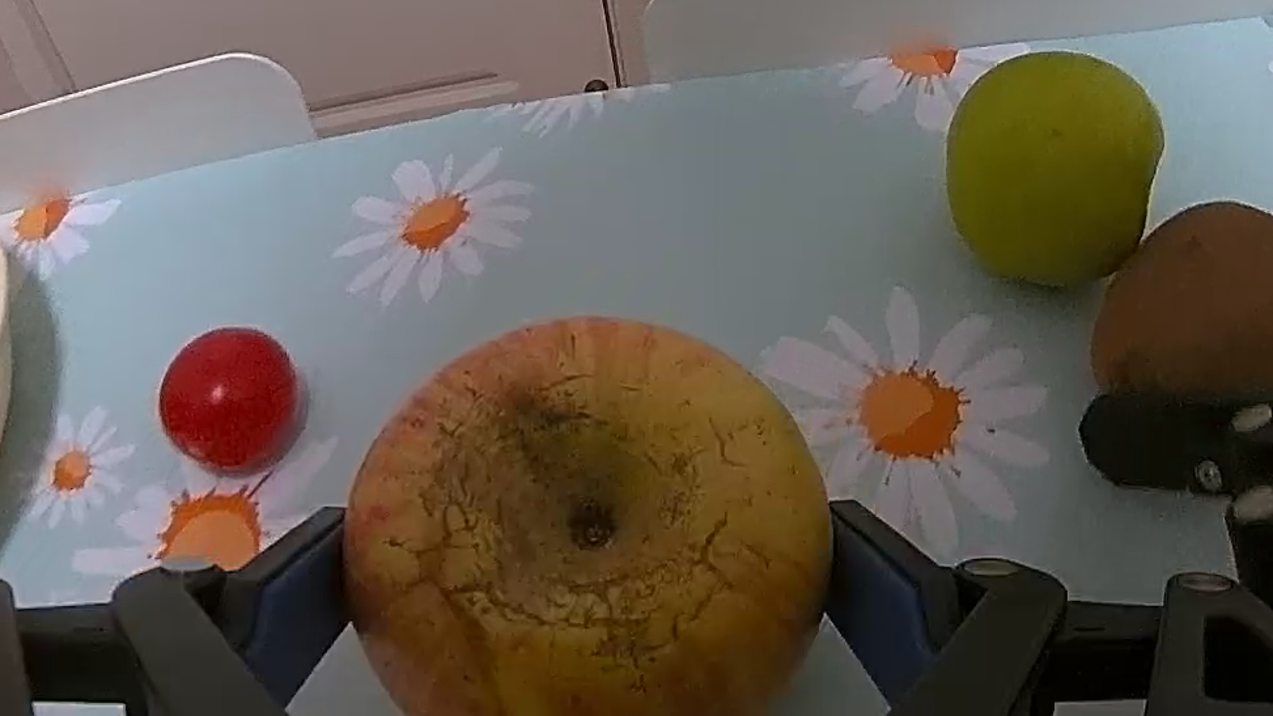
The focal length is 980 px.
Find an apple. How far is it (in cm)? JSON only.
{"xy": [232, 392], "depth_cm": 20.4}
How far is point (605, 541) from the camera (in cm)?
12.4
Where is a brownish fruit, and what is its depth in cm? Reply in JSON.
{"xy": [1227, 303], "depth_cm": 16.4}
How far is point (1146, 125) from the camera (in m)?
0.188
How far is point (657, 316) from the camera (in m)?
0.229
